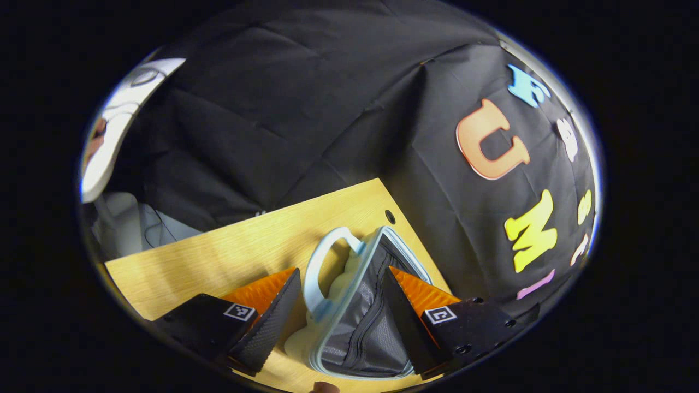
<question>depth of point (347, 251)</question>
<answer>about 26.4cm</answer>
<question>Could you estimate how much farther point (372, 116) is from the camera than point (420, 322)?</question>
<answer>about 52.4cm</answer>
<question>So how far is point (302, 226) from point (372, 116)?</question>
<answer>about 55.9cm</answer>
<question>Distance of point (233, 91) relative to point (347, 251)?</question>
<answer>about 64.3cm</answer>
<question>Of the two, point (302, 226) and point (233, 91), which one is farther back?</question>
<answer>point (233, 91)</answer>
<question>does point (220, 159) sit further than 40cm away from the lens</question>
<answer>yes</answer>
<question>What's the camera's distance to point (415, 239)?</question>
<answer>about 59.6cm</answer>
